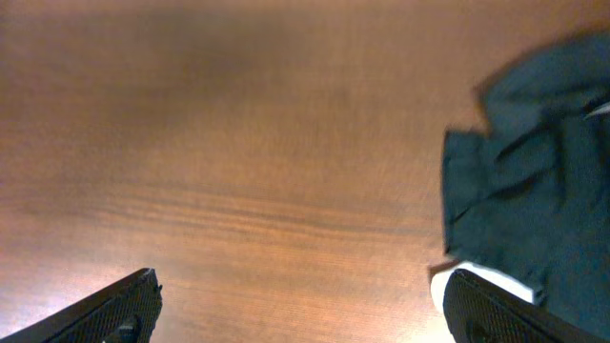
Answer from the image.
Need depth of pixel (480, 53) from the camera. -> 33.6 centimeters
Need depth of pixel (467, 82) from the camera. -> 33.3 centimeters
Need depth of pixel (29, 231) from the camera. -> 38.1 centimeters
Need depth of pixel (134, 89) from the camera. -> 39.1 centimeters
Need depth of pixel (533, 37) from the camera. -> 33.0 centimeters
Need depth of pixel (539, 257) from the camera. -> 28.9 centimeters
